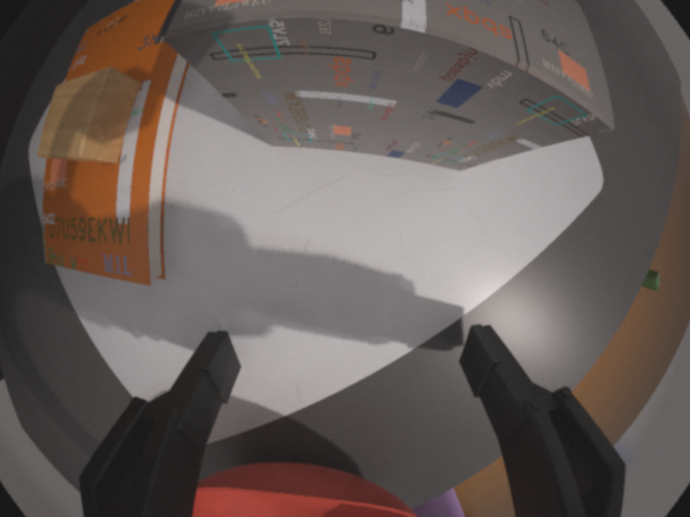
Is the box @ (400, 68) set back farther from the camera than the bowl @ (297, 510)?
(1) No (2) Yes
1
Kindly provide the distance between the box @ (400, 68) and the block @ (101, 127).
(1) 68 mm (2) 114 mm
2
How much more remote from the camera is the spot at pixel (597, 338) than the spot at pixel (410, 188)?
21 mm.
I want to know how far the book @ (131, 188) is from the camera.
(1) 81 mm (2) 123 mm
1
